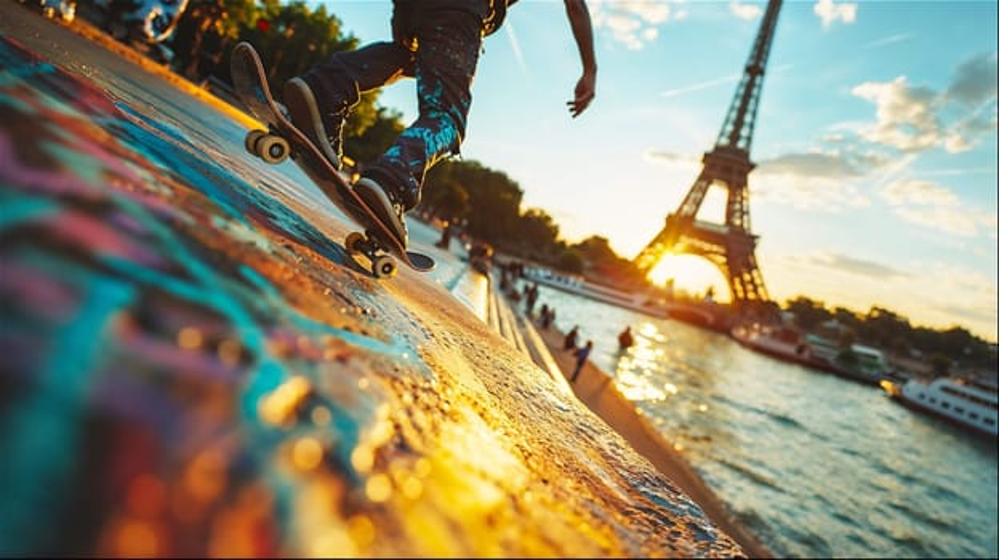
The sneaker @ <316, 120> is how far from the camera? Answer: ~1.51 m.
Give me the direct distance from the sneaker @ <316, 120> to the skateboard @ <314, 167>. Answer: ~0.13 m.
Guess how far the skateboard @ <314, 167> is from the lens. Answer: ~1.48 m.
Find the depth of the point at <391, 56>. Answer: ~1.75 m.
Depth reading at the point at <468, 7>? Answer: ~1.56 m.
how far away is the point at <12, 260> from the camera in this shot Answer: ~0.51 m.
What's the spatial distance between the point at <468, 7> and the point at <391, 56>? Answer: ~0.32 m.
